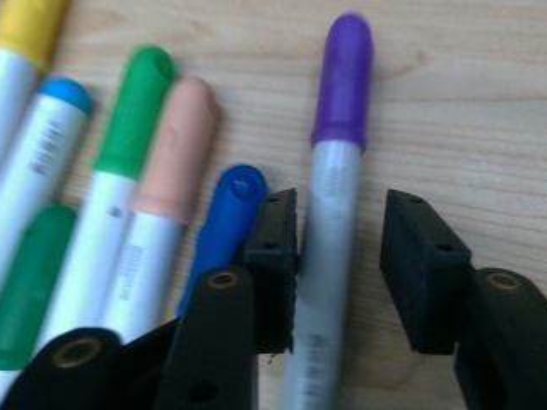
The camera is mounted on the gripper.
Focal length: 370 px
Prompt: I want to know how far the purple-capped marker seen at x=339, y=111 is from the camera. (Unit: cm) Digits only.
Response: 11.1

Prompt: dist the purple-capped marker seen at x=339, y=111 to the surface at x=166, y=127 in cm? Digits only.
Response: 5.4

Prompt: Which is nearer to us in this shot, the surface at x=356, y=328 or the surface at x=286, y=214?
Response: surface at x=286, y=214

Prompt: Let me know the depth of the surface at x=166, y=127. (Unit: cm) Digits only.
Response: 11.9

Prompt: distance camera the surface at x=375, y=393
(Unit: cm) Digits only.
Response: 10.4

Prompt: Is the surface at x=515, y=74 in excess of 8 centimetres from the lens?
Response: yes

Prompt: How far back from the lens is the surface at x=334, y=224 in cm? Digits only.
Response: 10.3

